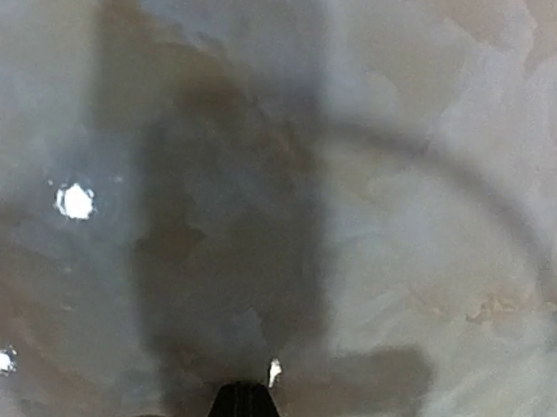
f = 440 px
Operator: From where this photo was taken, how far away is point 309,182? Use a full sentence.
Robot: The photo places point 309,182 at a depth of 0.075m.
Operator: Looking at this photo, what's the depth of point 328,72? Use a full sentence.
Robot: The depth of point 328,72 is 0.068m.
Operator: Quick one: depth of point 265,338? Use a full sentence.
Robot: The distance between the camera and point 265,338 comes out to 0.089m.
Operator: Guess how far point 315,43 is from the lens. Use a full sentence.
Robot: Point 315,43 sits 0.065m from the camera.
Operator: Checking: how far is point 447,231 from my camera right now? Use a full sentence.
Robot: By my estimate, point 447,231 is 0.083m from the camera.
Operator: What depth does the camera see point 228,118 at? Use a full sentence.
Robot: Point 228,118 sits 0.069m from the camera.
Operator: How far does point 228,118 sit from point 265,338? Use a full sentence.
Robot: The vector from point 265,338 to point 228,118 has a length of 0.047m.
